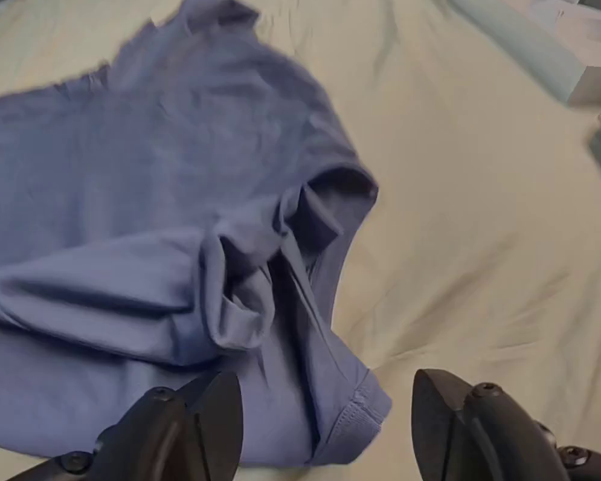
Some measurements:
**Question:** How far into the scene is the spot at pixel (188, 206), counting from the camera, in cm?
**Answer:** I'd estimate 21.4 centimetres.

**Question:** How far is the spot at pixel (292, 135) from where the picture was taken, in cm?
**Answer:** 24.7 centimetres.

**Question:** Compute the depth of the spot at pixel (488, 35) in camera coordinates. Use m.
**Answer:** I'd estimate 0.364 metres.

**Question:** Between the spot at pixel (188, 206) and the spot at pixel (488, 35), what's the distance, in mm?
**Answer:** Somewhere around 439 millimetres.

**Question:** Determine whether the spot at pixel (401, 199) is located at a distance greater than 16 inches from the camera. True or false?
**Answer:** False

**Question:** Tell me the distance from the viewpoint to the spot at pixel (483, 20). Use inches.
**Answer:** Its depth is about 14.5 inches.

